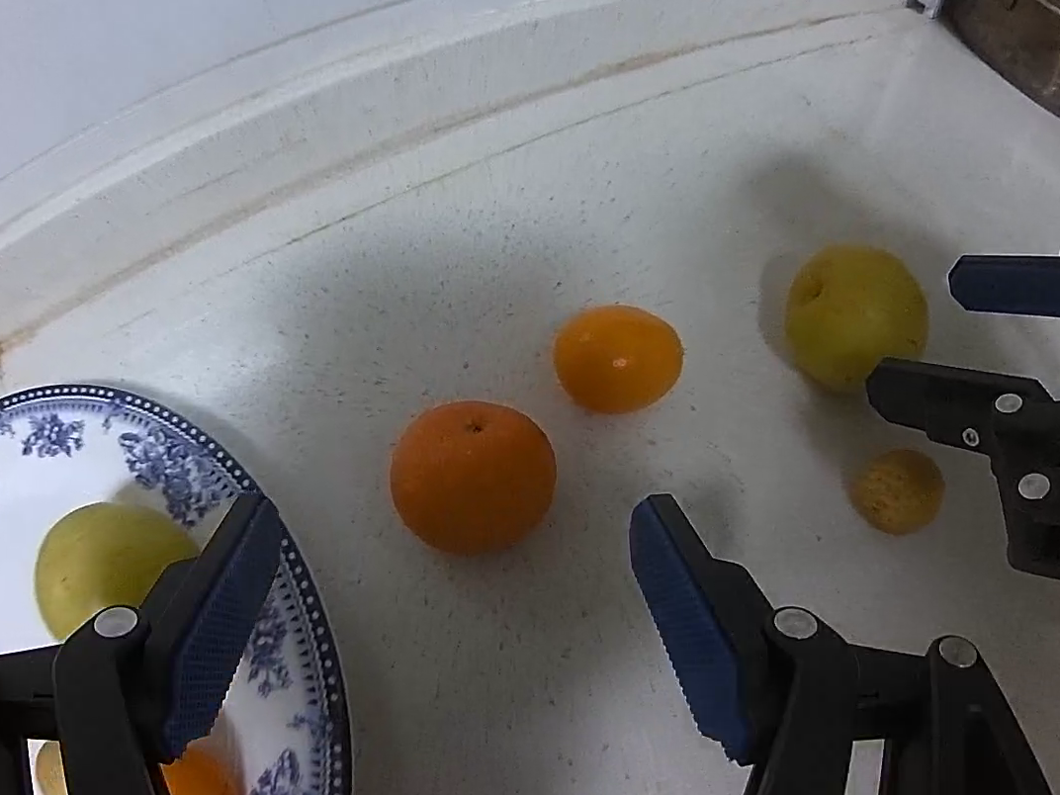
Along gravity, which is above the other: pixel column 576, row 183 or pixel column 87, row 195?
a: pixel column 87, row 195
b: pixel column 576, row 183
a
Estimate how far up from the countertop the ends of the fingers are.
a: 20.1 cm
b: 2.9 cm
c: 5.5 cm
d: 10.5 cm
b
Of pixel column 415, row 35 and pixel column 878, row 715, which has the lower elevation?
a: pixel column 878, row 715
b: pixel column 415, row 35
b
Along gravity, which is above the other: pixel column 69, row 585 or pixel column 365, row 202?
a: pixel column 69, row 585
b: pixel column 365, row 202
a
